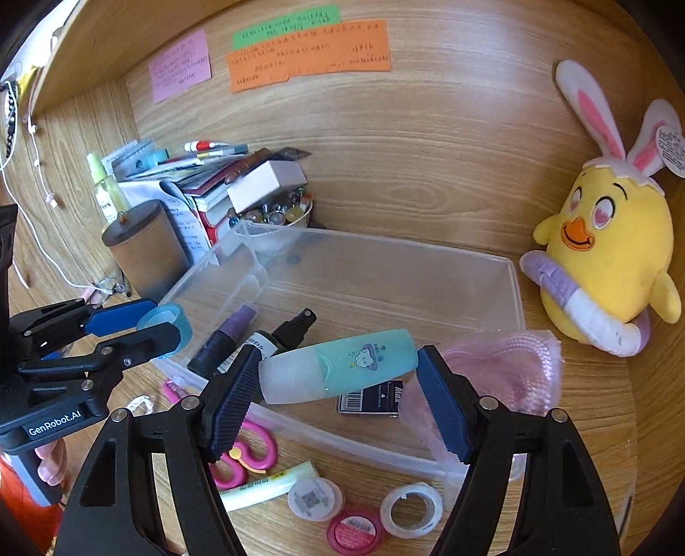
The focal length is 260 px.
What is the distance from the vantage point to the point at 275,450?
6.33 inches

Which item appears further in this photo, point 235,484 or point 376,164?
point 376,164

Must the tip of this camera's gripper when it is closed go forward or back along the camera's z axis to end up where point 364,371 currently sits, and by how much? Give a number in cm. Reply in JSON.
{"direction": "back", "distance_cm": 2.0}

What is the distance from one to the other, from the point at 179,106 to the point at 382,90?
0.318 m

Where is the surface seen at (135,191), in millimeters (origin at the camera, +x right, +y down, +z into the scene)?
(-263, -120, 254)

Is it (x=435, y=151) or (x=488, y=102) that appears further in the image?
(x=435, y=151)

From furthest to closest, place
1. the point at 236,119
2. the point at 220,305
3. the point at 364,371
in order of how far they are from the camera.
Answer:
the point at 236,119 → the point at 220,305 → the point at 364,371

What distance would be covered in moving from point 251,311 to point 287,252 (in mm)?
69

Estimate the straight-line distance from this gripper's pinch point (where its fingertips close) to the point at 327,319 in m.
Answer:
0.124

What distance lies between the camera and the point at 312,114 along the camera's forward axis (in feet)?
0.884

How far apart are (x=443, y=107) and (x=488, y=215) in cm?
14.0

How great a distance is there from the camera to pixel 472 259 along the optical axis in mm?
190

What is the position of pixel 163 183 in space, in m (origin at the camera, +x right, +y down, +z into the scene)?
(-0.192, -0.111, 0.232)

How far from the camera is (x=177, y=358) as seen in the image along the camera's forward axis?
196 mm

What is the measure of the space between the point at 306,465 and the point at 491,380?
12.6 centimetres

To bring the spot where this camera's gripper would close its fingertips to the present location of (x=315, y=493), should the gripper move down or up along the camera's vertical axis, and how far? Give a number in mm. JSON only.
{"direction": "down", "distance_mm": 71}

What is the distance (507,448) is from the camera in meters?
0.051

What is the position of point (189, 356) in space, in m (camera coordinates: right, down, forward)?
(-0.135, 0.066, 0.207)

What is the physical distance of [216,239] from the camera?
0.308 meters

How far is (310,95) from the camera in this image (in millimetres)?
252

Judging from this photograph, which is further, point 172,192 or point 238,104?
point 238,104

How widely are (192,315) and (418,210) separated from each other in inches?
10.96

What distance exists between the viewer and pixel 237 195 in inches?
11.38

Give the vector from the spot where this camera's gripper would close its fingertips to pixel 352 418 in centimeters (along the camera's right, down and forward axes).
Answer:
(1.0, 6.4, 5.0)

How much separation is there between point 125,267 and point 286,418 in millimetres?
281

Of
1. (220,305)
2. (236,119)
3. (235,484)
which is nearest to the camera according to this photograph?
(235,484)

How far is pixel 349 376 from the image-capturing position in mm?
108
